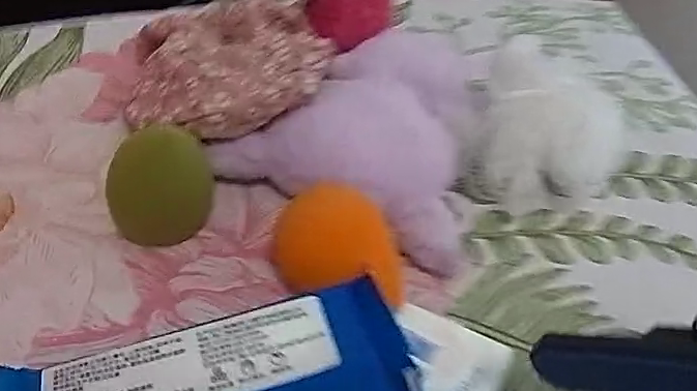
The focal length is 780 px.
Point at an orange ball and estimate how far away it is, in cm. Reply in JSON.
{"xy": [335, 245], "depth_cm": 25.9}
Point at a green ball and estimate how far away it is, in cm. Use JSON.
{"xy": [162, 187], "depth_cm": 27.2}
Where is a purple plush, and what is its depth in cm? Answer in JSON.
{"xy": [372, 134], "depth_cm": 28.8}
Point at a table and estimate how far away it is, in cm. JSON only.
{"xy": [587, 250], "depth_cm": 30.5}
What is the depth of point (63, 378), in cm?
23.1
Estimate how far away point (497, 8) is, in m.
0.42
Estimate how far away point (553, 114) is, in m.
0.29
